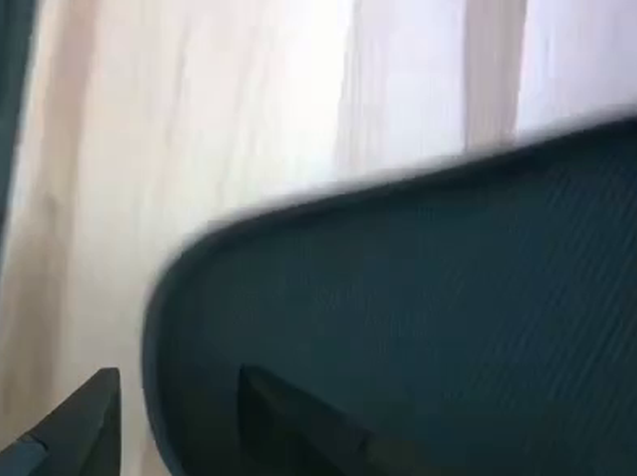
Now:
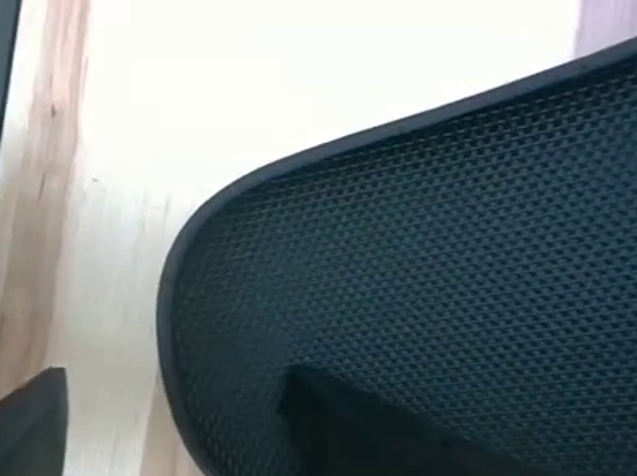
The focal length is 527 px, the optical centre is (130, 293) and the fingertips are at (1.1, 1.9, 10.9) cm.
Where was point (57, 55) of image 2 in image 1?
[55, 157]
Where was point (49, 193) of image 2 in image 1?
[50, 272]
